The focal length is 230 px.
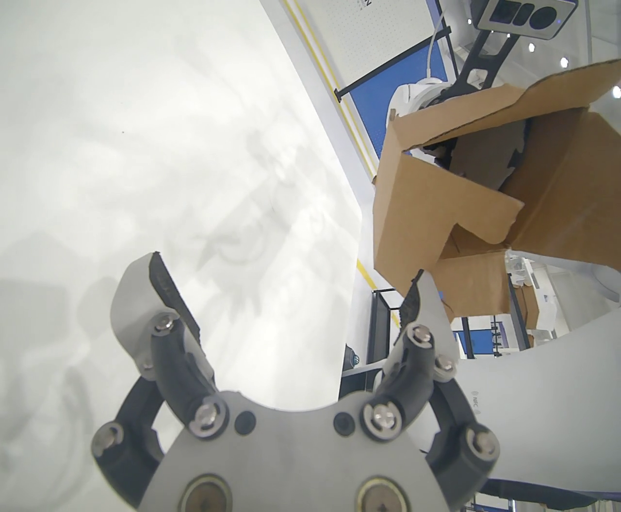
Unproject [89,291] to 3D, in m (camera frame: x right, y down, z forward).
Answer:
(-0.142, 0.022, 0.152)

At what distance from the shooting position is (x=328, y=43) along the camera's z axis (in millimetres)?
2277

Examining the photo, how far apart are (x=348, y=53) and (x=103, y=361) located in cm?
314.1

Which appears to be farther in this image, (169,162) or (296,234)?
(296,234)

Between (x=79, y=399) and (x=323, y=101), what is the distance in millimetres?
2802

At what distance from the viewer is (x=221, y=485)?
45 mm

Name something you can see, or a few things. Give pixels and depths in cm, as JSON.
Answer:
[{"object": "carton", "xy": [548, 209], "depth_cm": 10.8}]

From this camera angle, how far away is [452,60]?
83.24 inches

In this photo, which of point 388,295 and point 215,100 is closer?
point 215,100

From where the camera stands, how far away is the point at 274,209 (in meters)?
0.346

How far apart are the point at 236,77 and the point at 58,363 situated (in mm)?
383

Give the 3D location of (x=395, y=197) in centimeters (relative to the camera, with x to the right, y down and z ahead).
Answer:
(5.6, -3.6, 13.1)

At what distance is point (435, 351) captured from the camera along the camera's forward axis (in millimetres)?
83

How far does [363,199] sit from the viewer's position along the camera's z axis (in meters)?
2.716

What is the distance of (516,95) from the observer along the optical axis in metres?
0.088

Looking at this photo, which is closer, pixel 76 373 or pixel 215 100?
pixel 76 373

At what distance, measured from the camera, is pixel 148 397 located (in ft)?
0.252

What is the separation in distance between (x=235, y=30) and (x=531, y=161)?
0.432 m
